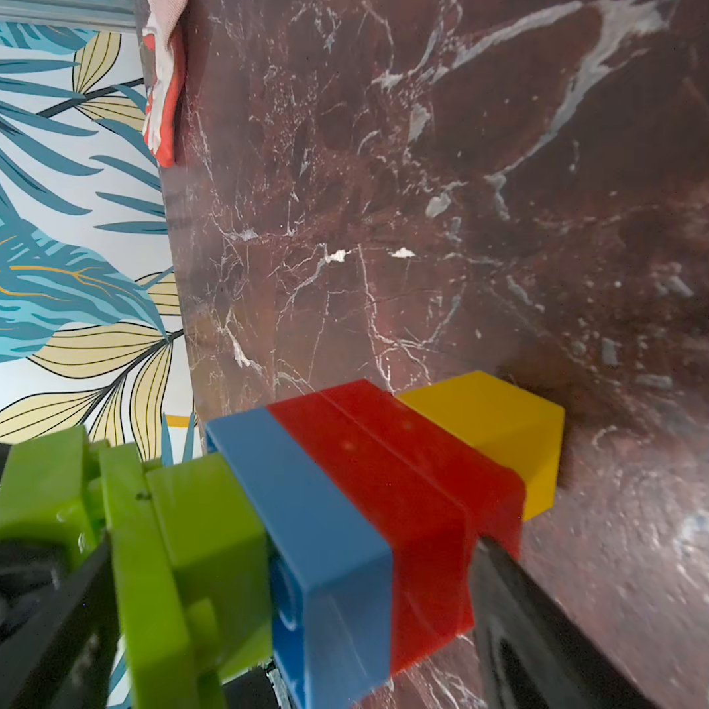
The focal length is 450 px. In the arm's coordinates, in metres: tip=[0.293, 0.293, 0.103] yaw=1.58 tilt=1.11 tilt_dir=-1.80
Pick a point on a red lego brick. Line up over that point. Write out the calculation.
Red lego brick: at (413, 514)
Spot straight below the gripper: (505, 475)
Gap right in the image ≈ 0.008 m (as if seen from straight overhead; perspective puts the point's pixel left of the landing spot)
Gap up in the image ≈ 0.008 m (as if seen from straight overhead; perspective puts the point's pixel below the landing spot)
Image right, in the arm's axes = (cos(yaw), sin(yaw)) = (cos(1.58), sin(1.58)) = (-0.009, 1.000)
Image up, in the arm's axes = (-sin(yaw), cos(yaw)) = (-1.000, -0.009)
Move = gap right × image right + gap up × image up = 0.008 × (-0.009, 1.000) + 0.008 × (-1.000, -0.009) = (-0.008, 0.008) m
New position = tip + move = (0.293, 0.293) + (-0.008, 0.008) = (0.285, 0.301) m
Distance to move = √((-0.008)² + 0.008²) = 0.011 m
Lined up already (within 0.02 m)? 0.011 < 0.02, so yes
